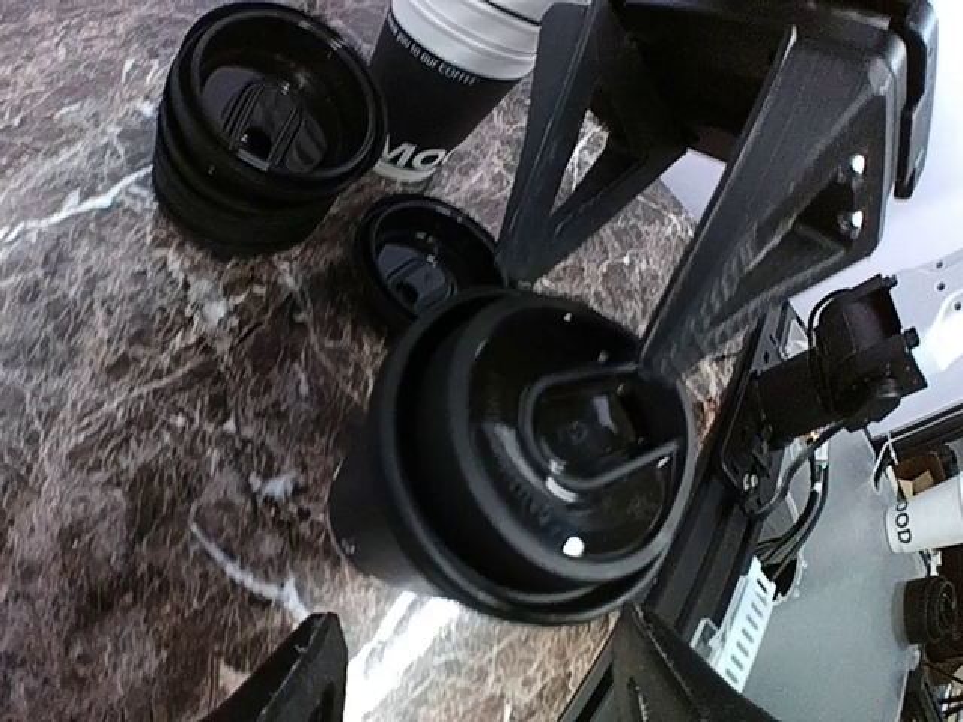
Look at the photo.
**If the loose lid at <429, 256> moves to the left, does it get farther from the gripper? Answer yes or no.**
yes

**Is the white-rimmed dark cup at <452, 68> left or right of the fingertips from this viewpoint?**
left

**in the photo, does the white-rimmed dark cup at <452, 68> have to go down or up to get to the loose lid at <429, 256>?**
down

